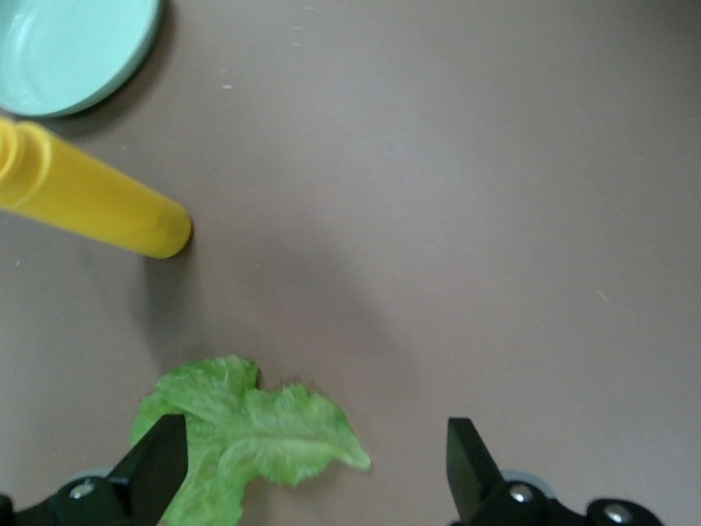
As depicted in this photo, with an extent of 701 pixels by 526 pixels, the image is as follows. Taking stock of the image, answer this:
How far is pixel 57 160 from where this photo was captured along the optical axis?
238 millimetres

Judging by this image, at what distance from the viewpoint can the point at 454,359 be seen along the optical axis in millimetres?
289

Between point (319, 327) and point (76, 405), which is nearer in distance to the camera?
point (319, 327)

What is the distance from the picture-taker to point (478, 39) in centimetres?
33.5

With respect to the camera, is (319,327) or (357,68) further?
(357,68)

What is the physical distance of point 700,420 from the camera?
0.818ft

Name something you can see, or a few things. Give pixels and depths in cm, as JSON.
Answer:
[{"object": "mint green plate", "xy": [69, 41], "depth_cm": 43.8}, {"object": "lettuce leaf", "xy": [249, 442], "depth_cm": 29.1}, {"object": "yellow squeeze bottle", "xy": [85, 196], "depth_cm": 25.9}]

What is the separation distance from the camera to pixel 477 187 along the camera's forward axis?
311 mm

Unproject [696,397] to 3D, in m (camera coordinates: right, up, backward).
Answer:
(0.195, -0.076, -0.252)

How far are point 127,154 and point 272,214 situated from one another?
156mm

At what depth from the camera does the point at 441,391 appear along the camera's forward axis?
28.6 cm

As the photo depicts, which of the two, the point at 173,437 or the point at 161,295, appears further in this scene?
the point at 161,295

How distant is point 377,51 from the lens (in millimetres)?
355

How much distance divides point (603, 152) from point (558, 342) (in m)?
0.129

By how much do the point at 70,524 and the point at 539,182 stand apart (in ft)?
0.978

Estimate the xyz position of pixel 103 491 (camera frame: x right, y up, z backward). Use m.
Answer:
(-0.059, -0.054, -0.106)

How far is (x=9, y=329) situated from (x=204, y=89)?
26.6 cm

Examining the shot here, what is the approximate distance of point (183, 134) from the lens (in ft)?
1.258
